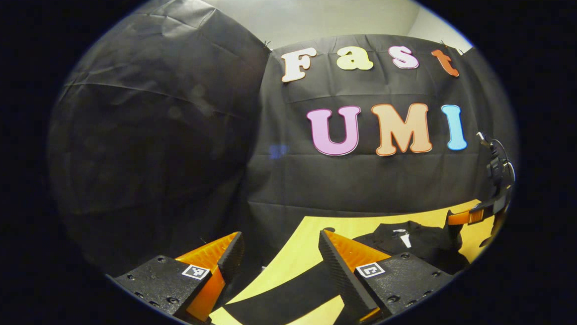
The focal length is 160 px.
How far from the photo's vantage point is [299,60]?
2.921 feet

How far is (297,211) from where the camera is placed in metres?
0.943

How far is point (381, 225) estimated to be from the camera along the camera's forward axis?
18.72 inches

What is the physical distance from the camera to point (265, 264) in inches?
40.42

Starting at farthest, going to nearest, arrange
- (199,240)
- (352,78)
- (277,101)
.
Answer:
(277,101) → (352,78) → (199,240)

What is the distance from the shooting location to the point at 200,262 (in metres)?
0.076

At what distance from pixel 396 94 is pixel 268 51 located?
0.974 metres

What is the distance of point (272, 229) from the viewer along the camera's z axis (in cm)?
97.5

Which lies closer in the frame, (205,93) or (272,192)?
(205,93)

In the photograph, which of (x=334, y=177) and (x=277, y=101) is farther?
(x=277, y=101)

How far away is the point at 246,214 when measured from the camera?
3.001ft

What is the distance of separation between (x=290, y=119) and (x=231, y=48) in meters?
0.617

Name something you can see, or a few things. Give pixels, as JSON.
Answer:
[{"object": "outstretched sleeve", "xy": [281, 296]}]

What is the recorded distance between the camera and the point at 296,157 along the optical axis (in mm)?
948

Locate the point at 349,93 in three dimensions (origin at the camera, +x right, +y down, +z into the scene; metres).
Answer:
(0.356, -0.441, 0.775)

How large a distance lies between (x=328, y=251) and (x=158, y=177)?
0.488m

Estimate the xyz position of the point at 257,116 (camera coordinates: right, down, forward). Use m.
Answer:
(-0.201, -0.336, 0.966)
